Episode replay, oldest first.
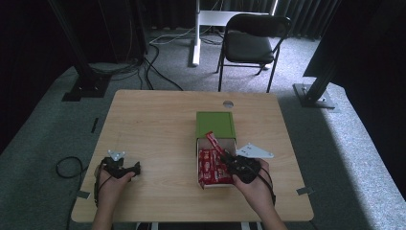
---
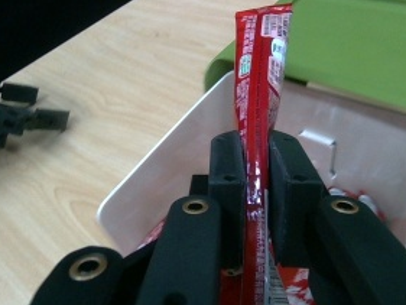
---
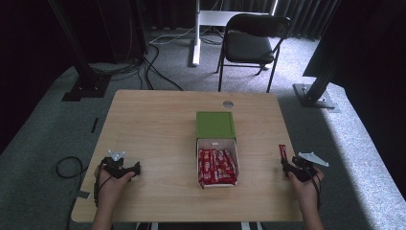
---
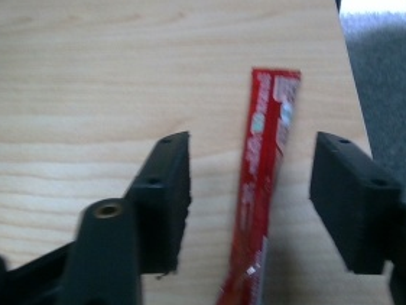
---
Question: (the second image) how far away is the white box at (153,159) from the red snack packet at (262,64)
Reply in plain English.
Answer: Close to 9.4 cm.

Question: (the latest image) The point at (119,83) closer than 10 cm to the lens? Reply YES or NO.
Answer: NO

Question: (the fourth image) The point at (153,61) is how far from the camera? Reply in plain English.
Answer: 19.8 cm from the camera.

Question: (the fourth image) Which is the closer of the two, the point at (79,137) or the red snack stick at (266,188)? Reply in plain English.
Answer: The red snack stick at (266,188) is the nearer one.

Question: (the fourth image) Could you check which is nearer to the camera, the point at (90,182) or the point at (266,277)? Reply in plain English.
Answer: The point at (266,277), I think.

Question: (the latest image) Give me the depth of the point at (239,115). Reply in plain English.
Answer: 16.6 cm from the camera.

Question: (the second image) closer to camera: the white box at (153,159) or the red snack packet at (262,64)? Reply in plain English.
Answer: The closer one is the red snack packet.

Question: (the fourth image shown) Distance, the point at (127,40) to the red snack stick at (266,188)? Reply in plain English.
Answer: 14.6 cm or so.

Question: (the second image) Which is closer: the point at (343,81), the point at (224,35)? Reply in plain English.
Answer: The point at (343,81).

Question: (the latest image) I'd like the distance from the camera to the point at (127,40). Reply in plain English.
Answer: 21.3 cm or so.

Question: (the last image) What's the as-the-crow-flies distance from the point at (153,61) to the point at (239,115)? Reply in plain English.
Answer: 7.0 cm

